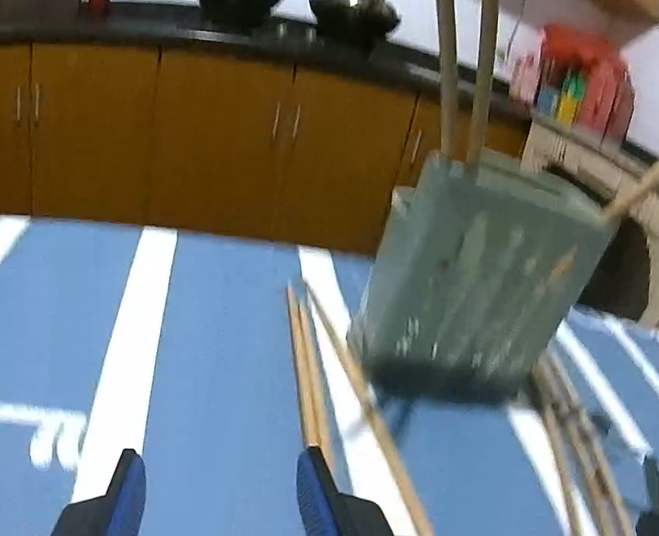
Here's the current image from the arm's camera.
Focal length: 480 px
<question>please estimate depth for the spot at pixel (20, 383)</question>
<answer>~8.1 inches.</answer>
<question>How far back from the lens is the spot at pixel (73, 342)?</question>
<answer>~9.7 inches.</answer>
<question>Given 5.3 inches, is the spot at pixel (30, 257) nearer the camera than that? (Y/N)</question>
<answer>N.</answer>
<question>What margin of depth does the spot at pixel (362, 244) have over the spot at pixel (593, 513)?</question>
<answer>~54.0 inches.</answer>
